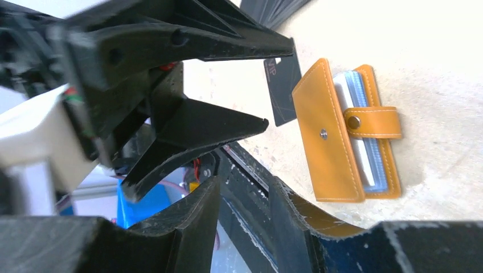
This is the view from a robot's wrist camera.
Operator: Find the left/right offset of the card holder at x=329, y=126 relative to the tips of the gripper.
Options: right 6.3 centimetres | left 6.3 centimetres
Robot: right 6.3 centimetres
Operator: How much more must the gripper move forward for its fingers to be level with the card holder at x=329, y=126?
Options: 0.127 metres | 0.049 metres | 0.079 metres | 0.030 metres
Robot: 0.049 metres
